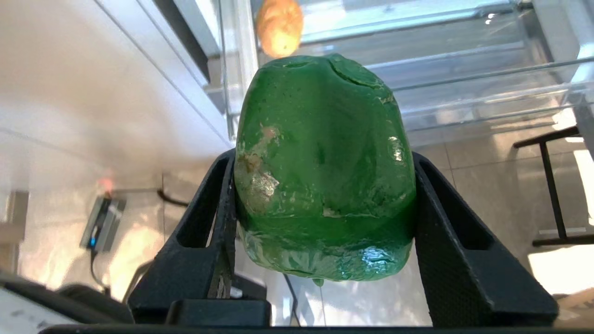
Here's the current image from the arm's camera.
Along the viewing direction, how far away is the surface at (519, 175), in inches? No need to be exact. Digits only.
48
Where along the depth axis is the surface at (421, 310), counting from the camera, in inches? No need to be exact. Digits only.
46
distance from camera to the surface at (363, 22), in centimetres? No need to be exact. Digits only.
51
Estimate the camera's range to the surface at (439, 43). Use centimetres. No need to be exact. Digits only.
54
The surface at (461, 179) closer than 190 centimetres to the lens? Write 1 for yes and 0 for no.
1
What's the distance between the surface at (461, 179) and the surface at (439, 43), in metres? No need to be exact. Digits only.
0.85
